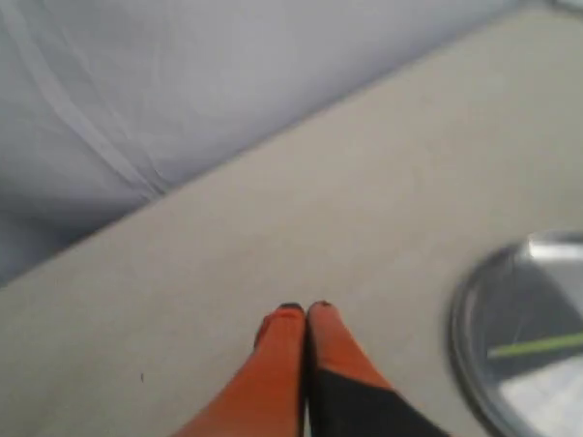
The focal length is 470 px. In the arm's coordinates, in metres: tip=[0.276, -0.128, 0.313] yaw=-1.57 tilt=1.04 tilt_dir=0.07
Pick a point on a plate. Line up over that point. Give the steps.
Plate: pixel (464, 328)
Where the gripper would land: below the picture
Offset right in the picture: about 0.115 m
Offset up in the picture: about 0.145 m
Picture right, in the arm's axes = (cos(yaw), sin(yaw)) = (cos(-1.57), sin(-1.57)) = (0.001, -1.000)
Picture up, in the arm's axes = (-sin(yaw), cos(yaw)) = (1.000, 0.001)
Move = offset right * picture right + offset up * picture up = 0.115 * (0.001, -1.000) + 0.145 * (1.000, 0.001) = (0.145, -0.115) m
Target = tip + move = (0.276, -0.128) + (0.145, -0.115) = (0.421, -0.243) m
Length of the move = sqrt(0.145^2 + (-0.115)^2) = 0.185 m
Already lined up (within 0.02 m)? 0.185 >= 0.02, so no
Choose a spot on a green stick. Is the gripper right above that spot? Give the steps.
Green stick: pixel (547, 343)
Where the gripper would land: below the picture
Offset right in the picture: about 0.183 m
Offset up in the picture: about 0.128 m
Picture right, in the arm's axes = (cos(yaw), sin(yaw)) = (cos(-1.57), sin(-1.57)) = (0.001, -1.000)
Picture up, in the arm's axes = (-sin(yaw), cos(yaw)) = (1.000, 0.001)
Move = offset right * picture right + offset up * picture up = 0.183 * (0.001, -1.000) + 0.128 * (1.000, 0.001) = (0.128, -0.183) m
Target = tip + move = (0.276, -0.128) + (0.128, -0.183) = (0.404, -0.311) m
Length of the move = sqrt(0.128^2 + (-0.183)^2) = 0.223 m
Lined up (within 0.02 m)? 0.223 >= 0.02, so no
